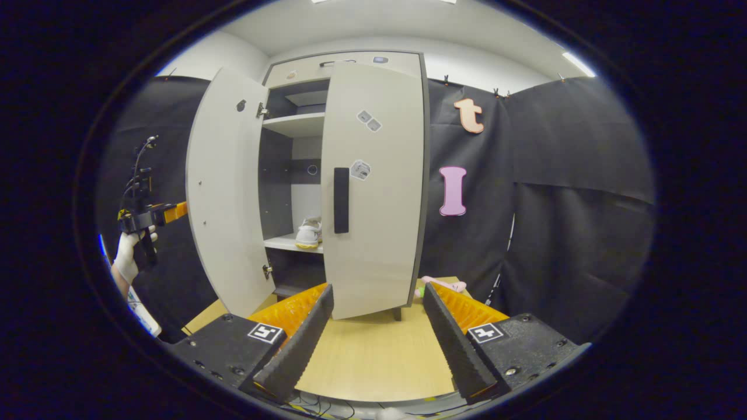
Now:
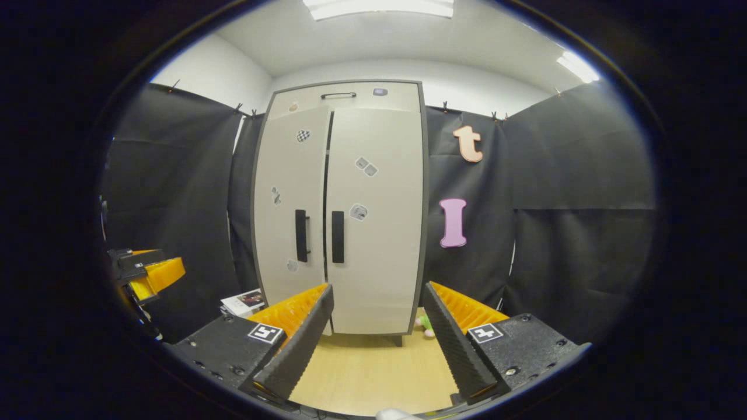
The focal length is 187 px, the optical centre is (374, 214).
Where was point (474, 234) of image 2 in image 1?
[473, 205]
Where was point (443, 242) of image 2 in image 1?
[443, 211]
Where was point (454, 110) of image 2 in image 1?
[456, 83]
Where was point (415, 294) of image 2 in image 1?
[414, 264]
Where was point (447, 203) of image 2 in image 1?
[447, 171]
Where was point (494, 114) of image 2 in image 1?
[495, 90]
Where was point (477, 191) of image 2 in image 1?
[477, 162]
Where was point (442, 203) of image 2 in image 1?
[442, 170]
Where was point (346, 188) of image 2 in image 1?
[346, 145]
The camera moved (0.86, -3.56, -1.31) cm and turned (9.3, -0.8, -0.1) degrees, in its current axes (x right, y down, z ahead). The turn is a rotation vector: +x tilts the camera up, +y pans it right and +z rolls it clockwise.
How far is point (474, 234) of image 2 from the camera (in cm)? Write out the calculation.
Match in image 1: (473, 205)
Lens distortion: too large to triangulate
Depth ≈ 103.7 cm
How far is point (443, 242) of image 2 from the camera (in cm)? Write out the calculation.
Match in image 1: (443, 211)
Lens distortion: small
Without the rotation = (443, 211) rotated by (-9.3, 0.8, 0.1) degrees = (447, 242)
Shift in x = 447 − 443 = 4 px, too small to triangulate
Depth ≈ 104.8 cm
